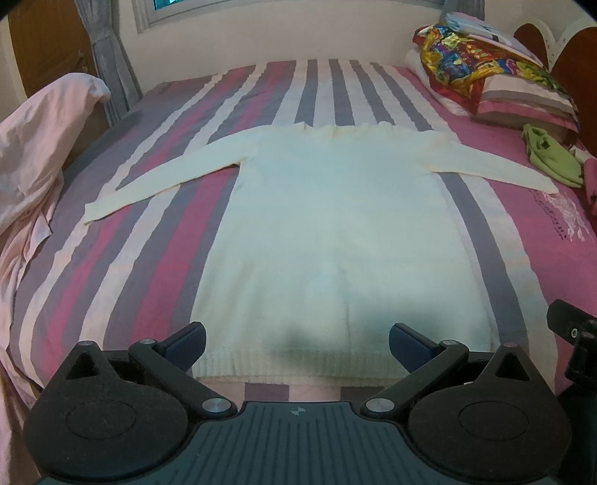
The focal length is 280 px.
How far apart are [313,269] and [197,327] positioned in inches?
9.10

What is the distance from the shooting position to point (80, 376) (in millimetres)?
64

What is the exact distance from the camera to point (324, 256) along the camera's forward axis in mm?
359

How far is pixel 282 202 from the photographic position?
1.421 ft

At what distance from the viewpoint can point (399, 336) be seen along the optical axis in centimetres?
12.3

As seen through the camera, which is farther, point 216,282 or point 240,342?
point 216,282

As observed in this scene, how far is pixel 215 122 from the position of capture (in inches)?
27.09

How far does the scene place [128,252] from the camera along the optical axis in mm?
394

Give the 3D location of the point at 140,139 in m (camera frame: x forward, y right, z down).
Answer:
(0.703, -0.493, -0.369)

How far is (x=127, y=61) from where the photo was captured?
1.026 m

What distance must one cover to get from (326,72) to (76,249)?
1.081 meters

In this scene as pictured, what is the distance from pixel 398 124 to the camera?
1.984ft

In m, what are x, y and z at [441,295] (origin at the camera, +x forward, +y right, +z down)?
(0.311, 0.175, 0.046)

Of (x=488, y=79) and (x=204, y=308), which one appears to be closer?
(x=204, y=308)

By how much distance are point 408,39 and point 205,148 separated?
1.183 m

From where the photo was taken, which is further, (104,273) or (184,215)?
(184,215)

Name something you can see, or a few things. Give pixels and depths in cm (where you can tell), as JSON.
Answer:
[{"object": "cream long-sleeved sweater", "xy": [335, 231], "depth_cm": 38.6}, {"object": "pale pink sheet", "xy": [26, 164]}]

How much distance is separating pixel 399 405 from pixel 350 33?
149.2 cm
